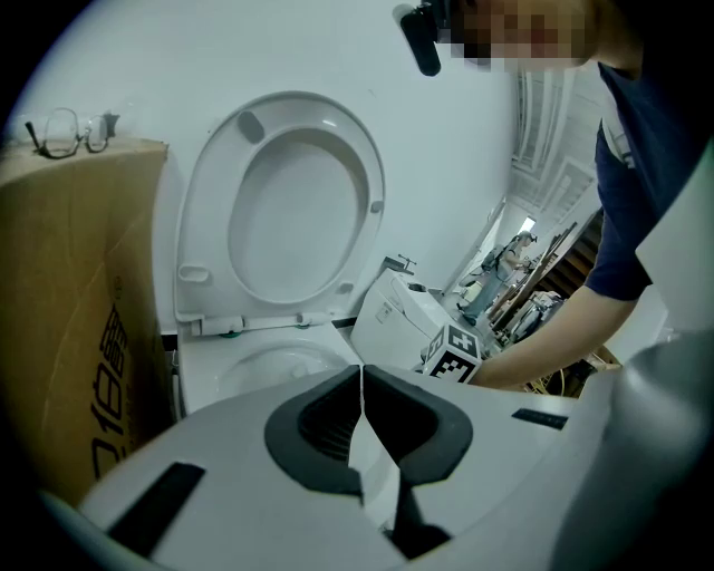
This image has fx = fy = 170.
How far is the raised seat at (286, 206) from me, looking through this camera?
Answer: 23.4cm
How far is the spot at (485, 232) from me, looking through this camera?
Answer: 232.9cm
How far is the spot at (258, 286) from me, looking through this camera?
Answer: 26.0cm
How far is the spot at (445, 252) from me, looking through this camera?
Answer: 162.1cm
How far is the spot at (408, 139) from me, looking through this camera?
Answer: 54.2cm
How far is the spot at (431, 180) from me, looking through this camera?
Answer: 78.3cm
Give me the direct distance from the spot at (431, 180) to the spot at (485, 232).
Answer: 229.9cm
